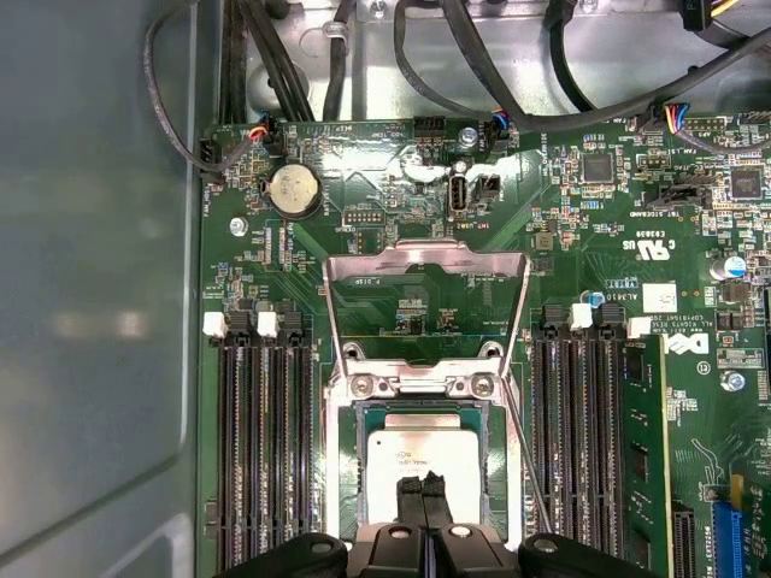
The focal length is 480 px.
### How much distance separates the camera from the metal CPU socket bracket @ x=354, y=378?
18.5 cm

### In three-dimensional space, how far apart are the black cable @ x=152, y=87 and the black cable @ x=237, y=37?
7.5 cm

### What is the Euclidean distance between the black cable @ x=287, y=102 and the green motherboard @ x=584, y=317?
15.3 cm

